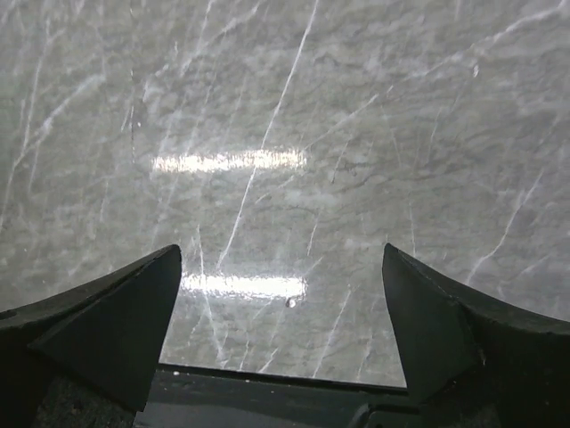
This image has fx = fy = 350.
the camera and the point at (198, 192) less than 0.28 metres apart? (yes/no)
no

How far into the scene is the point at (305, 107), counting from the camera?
Its depth is about 0.331 metres.

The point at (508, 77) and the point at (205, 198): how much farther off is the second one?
Around 0.064 metres deeper.

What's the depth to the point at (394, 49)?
Roughly 0.312 metres.

